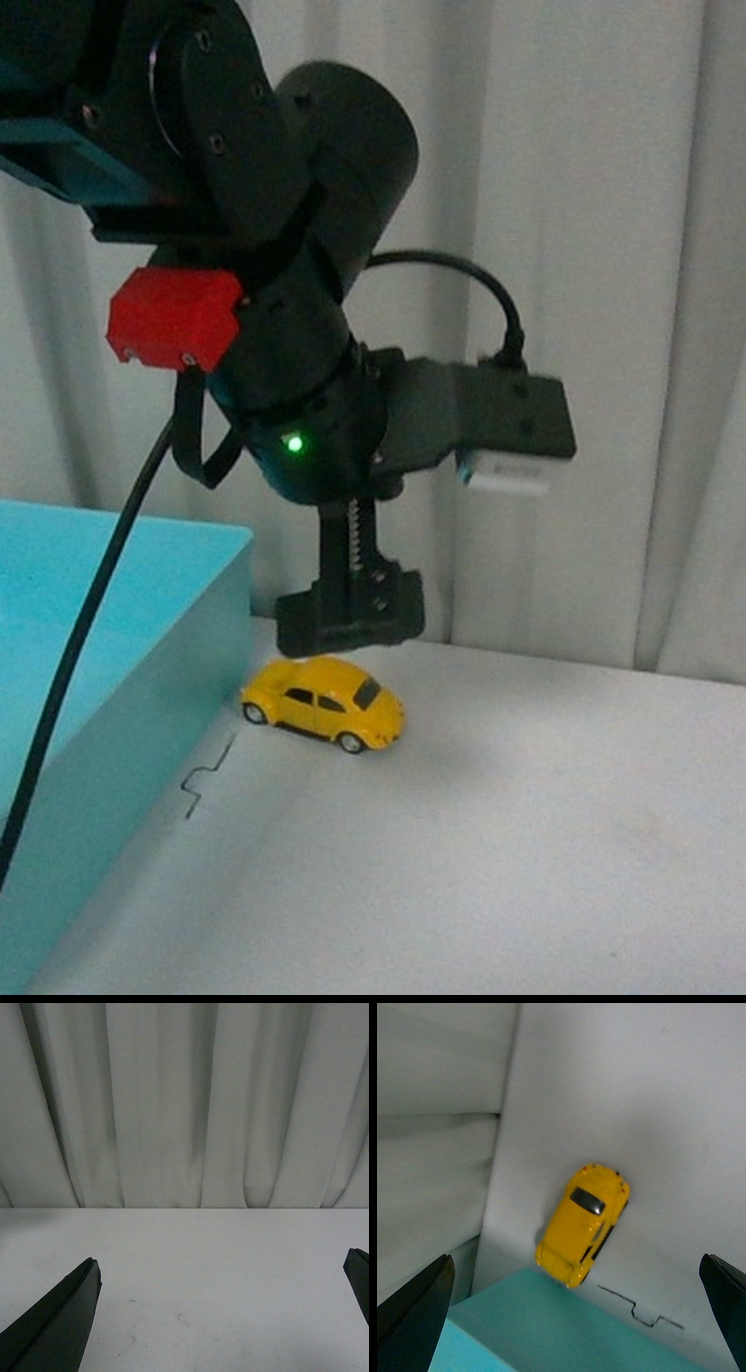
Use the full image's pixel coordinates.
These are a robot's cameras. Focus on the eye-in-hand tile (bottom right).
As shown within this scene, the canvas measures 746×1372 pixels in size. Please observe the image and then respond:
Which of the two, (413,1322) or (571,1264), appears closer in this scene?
(413,1322)

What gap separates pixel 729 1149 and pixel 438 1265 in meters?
0.188

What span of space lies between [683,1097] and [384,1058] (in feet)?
0.584

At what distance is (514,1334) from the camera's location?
210mm

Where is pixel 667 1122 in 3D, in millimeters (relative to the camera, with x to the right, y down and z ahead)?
(71, -44, 212)

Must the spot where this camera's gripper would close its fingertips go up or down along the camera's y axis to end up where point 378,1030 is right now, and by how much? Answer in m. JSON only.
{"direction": "up", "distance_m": 0.098}

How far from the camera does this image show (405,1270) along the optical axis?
23.0cm

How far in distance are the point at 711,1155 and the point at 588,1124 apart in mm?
88

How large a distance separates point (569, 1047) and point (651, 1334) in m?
0.232

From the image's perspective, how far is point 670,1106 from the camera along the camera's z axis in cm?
21.0

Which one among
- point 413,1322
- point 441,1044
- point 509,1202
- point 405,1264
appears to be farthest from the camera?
point 509,1202

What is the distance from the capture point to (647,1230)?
231 millimetres

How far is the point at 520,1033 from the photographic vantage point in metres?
0.246

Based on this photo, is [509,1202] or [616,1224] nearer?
[616,1224]

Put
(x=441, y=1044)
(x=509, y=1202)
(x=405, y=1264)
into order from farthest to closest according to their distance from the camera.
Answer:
(x=509, y=1202) → (x=405, y=1264) → (x=441, y=1044)

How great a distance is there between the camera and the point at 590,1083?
0.230 meters

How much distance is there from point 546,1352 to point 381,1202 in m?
0.147

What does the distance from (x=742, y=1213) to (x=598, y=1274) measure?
4.53 inches

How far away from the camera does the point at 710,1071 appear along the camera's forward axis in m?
0.197

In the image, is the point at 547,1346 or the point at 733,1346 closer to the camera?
the point at 733,1346

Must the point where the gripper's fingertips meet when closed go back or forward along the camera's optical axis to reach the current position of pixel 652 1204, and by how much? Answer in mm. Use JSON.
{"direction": "forward", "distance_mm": 124}

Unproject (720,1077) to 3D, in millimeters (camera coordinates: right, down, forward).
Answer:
(98, -68, 195)

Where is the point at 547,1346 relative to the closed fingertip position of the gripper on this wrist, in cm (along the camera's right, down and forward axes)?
(-1.3, 8.7, 10.8)

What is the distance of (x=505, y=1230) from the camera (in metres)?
0.296

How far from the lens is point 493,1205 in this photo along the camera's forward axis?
0.969 feet

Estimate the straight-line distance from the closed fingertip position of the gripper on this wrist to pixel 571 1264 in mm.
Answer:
131

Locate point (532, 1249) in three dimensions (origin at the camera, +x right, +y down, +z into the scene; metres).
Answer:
(-0.028, 0.058, 0.284)
